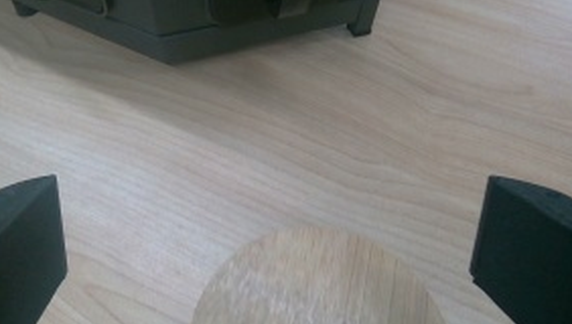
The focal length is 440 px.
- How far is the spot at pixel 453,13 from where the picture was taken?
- Depth: 31.6 cm.
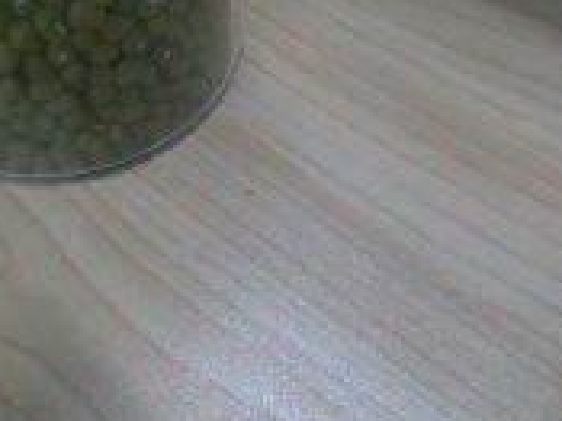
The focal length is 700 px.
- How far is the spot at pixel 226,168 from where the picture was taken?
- Depth: 11.8 cm.
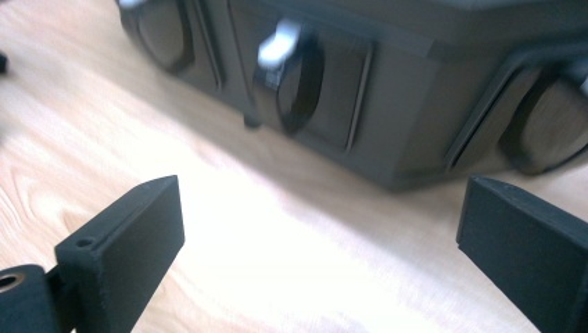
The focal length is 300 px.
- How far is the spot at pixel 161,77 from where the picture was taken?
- Depth: 29.5 cm.
